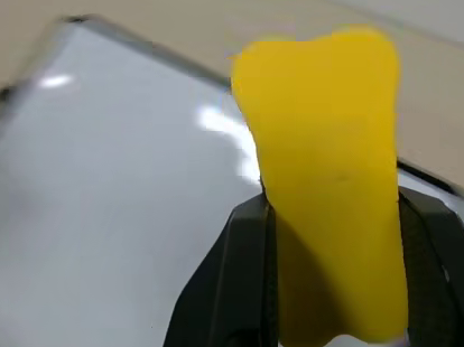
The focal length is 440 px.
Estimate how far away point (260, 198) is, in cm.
9.4
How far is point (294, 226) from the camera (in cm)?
9.0
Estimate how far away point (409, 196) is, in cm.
9.3
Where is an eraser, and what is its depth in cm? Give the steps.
Position in the image: (330, 179)
Endpoints: (311, 41), (348, 334)
Span in pixels = √((348 − 311)² + (334 − 41)²) = 295 px
Physical span ≈ 6.3 cm
Depth = focal length × physical span / span in pixels = 440 × 6.3 / 295 = 9.4 cm
